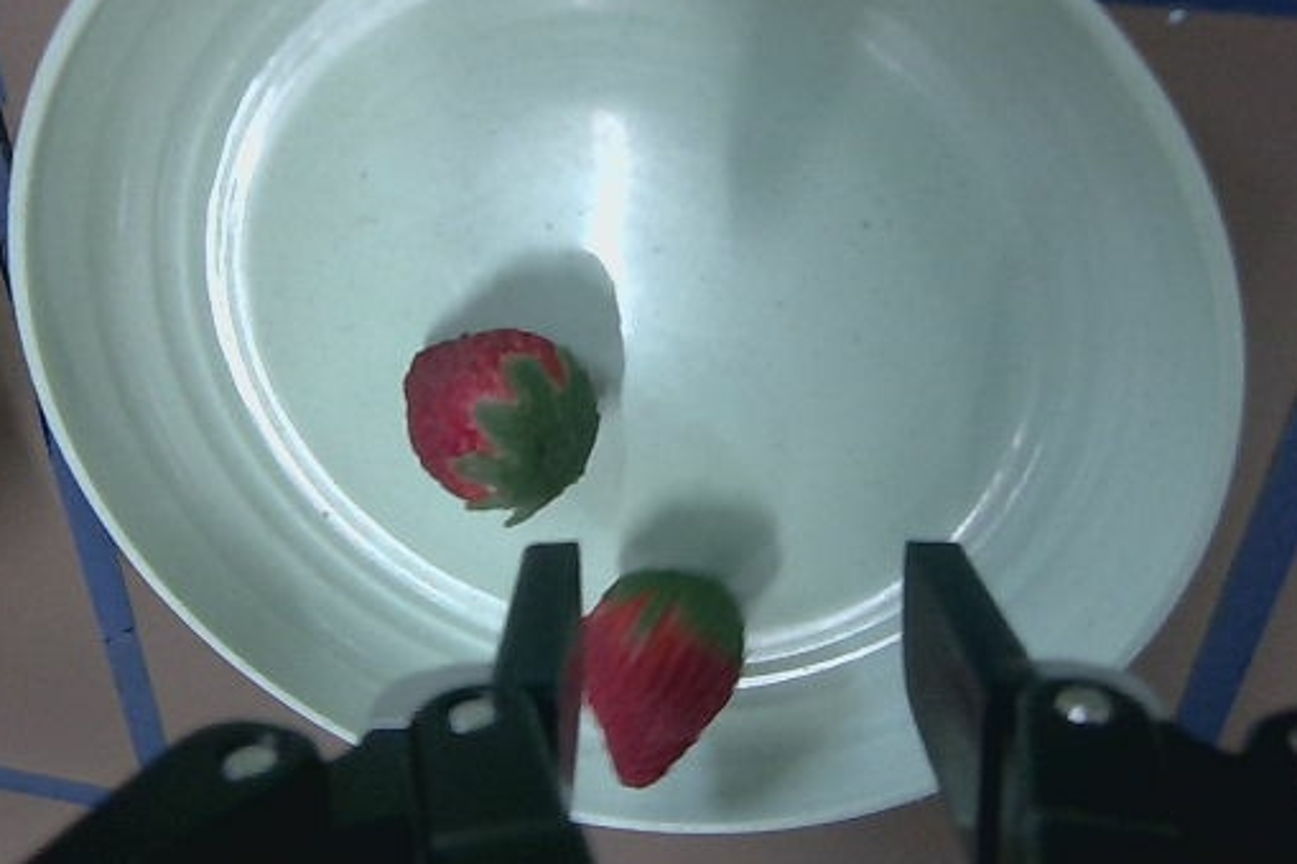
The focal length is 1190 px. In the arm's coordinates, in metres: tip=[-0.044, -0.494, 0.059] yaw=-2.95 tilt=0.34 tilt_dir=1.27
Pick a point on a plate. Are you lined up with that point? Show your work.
Plate: at (630, 64)
Spot straight below the gripper: (783, 388)
Error right in the image ~ -0.025 m
Error up in the image ~ 0.057 m
Image right, in the arm's axes = (cos(yaw), sin(yaw)) = (cos(-2.95), sin(-2.95)) = (-0.982, -0.190)
Image up, in the arm's axes = (-sin(yaw), cos(yaw)) = (0.190, -0.982)
Move = error right * image right + error up * image up = -0.025 * (-0.982, -0.190) + 0.057 * (0.190, -0.982) = (0.035, -0.051) m
New position = tip + move = (-0.044, -0.494) + (0.035, -0.051) = (-0.009, -0.545) m
Length of the move = sqrt(0.035**2 + (-0.051)**2) = 0.062 m
Lined up (within 0.02 m)? 0.062 >= 0.02, so no
